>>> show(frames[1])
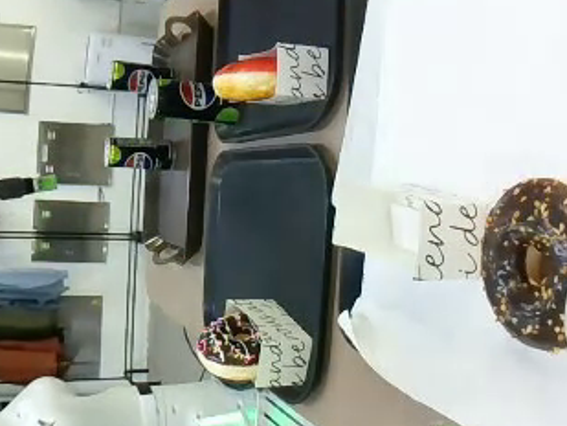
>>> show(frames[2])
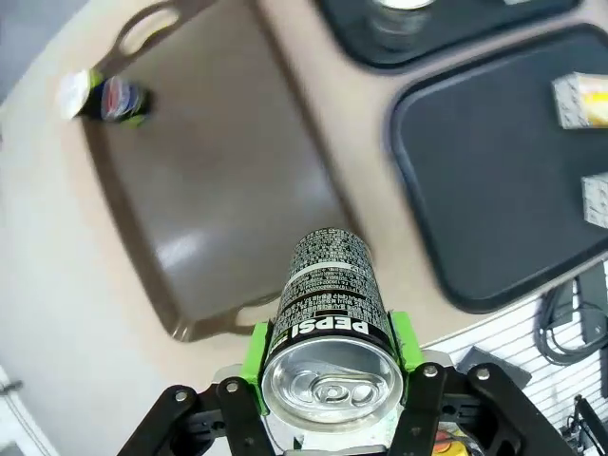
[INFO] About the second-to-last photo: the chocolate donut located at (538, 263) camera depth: 0.33 m
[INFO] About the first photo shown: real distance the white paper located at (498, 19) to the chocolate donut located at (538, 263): 0.16 m
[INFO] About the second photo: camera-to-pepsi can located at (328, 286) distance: 0.13 m
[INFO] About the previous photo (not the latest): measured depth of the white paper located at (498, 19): 0.40 m
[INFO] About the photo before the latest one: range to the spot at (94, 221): 4.72 m
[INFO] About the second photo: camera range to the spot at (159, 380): 0.49 m
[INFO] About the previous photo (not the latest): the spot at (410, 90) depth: 0.47 m
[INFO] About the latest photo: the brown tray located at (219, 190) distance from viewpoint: 0.38 m
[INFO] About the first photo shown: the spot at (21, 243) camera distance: 4.49 m
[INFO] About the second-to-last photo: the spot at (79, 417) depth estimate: 1.04 m
